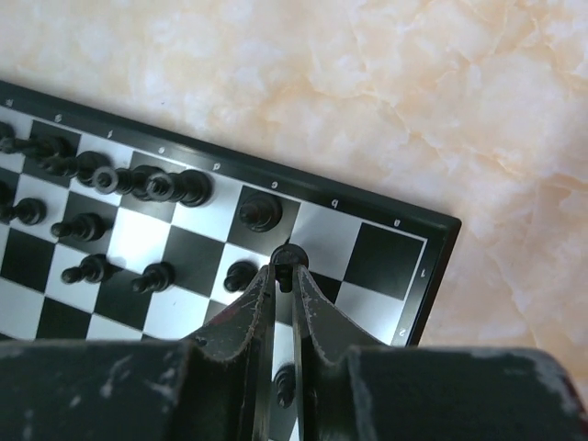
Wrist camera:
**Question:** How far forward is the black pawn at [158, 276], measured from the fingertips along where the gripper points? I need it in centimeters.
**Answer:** 1.9 cm

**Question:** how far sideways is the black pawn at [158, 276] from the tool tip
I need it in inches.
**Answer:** Left: 2.6 in

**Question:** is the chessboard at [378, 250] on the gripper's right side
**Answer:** Yes

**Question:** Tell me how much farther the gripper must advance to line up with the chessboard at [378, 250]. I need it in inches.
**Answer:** 0.9 in

